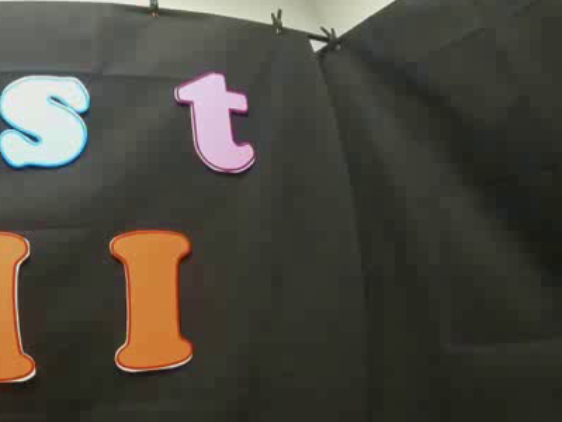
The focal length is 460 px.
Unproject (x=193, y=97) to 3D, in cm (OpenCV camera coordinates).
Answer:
(-19.3, -31.2, 106.1)

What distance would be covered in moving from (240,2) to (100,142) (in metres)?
1.17

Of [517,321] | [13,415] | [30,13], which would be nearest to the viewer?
[13,415]

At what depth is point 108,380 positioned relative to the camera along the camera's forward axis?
0.76 m

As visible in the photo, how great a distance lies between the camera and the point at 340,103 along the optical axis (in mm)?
1295

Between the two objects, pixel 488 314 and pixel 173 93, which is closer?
pixel 488 314

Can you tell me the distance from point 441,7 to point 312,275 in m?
0.88

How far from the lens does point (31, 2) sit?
96.5cm

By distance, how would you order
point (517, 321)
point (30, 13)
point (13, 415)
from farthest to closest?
point (30, 13), point (517, 321), point (13, 415)

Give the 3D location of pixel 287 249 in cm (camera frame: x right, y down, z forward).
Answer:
(1.6, 9.9, 105.0)

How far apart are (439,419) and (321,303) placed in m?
0.42

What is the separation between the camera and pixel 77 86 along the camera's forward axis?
3.042 feet

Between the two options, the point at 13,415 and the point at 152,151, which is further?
the point at 152,151

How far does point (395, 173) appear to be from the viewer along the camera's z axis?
3.673 feet

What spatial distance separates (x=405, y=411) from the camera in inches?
37.12

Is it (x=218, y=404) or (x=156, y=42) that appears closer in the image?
(x=218, y=404)

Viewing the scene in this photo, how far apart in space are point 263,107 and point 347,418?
898mm

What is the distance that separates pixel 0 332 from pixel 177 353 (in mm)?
348

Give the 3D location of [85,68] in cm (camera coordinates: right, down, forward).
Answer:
(-42.3, -39.6, 95.8)

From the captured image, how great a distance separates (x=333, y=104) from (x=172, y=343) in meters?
0.88

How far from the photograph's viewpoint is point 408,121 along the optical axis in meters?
1.12

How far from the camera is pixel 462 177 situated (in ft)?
3.24

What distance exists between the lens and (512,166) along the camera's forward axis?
35.33 inches
